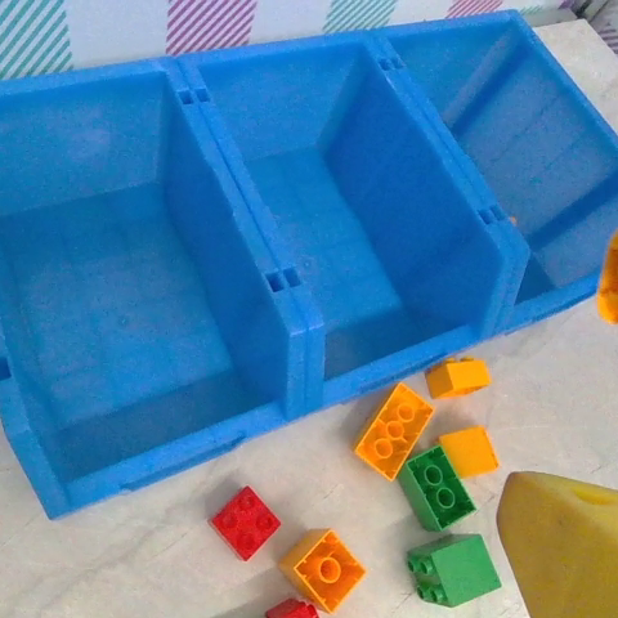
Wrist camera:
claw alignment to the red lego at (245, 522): 3 millimetres right, then 179 millimetres down
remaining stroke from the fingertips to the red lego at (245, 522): 153 millimetres
